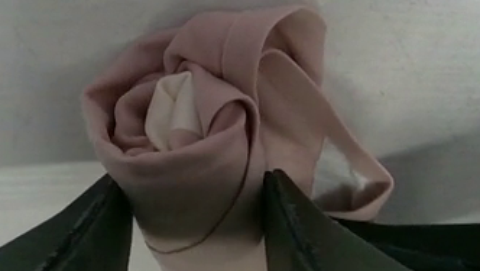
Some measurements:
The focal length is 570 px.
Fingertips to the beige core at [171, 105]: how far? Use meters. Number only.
0.028
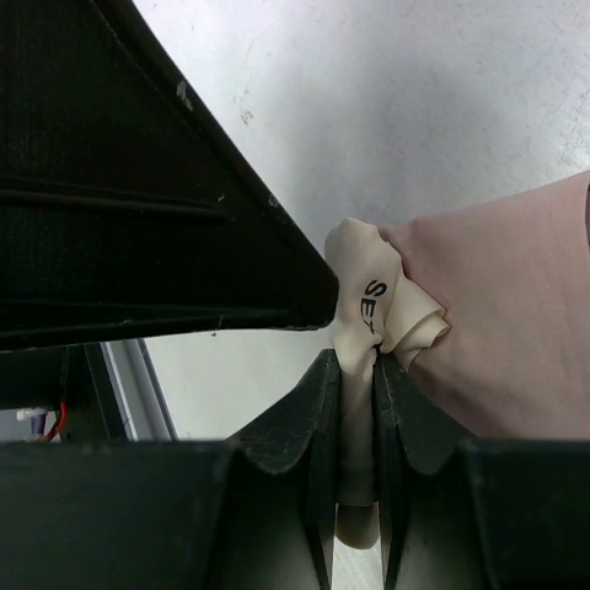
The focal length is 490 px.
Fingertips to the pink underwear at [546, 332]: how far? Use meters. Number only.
0.058
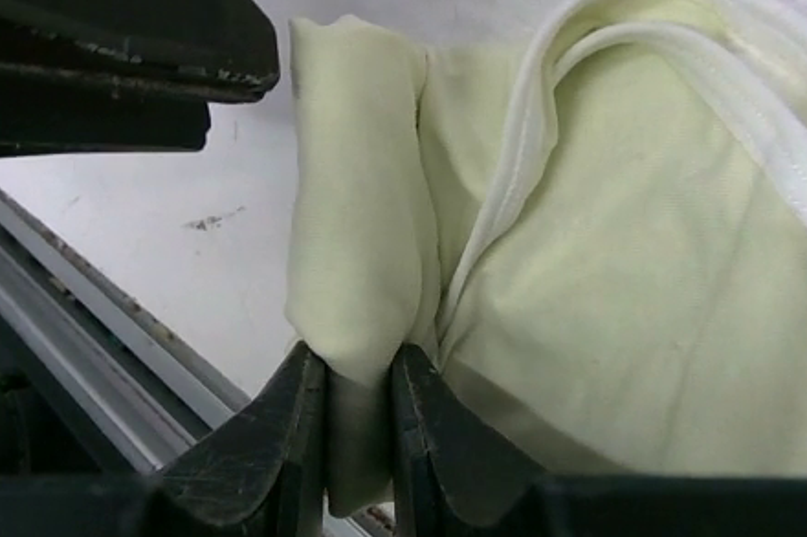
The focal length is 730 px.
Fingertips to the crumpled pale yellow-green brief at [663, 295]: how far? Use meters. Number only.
0.061
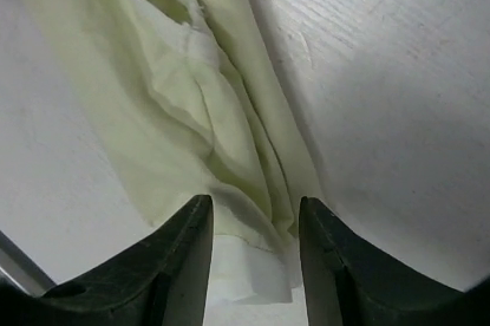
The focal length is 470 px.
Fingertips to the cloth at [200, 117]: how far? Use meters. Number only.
0.032
